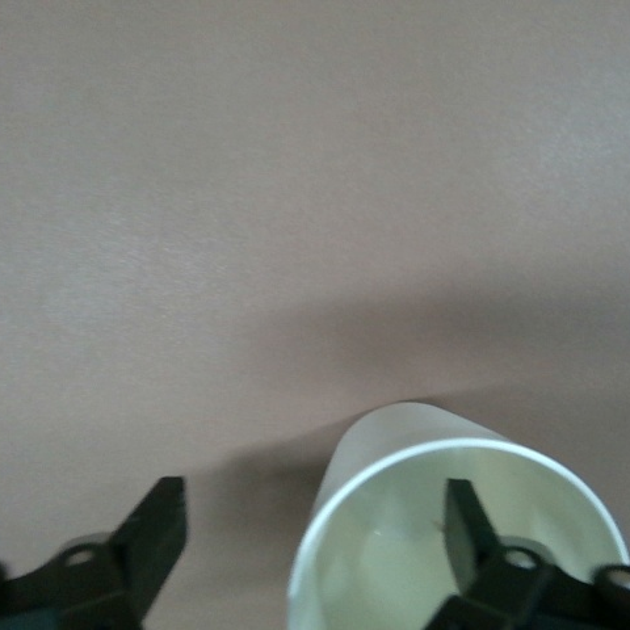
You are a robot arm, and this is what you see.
Q: Tell me whether the cup is left or right of the end effector.
A: right
